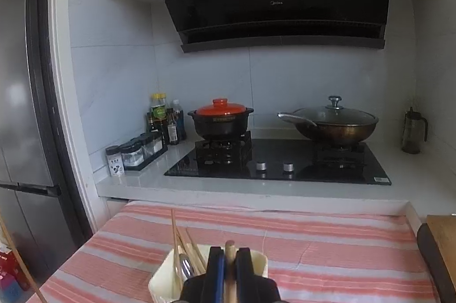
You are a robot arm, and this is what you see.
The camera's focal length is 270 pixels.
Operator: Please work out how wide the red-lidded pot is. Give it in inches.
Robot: Approx. 8.3 in
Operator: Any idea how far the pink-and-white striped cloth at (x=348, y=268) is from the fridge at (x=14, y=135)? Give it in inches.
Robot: Approx. 50.9 in
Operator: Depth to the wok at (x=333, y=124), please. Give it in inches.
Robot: Approx. 30.4 in
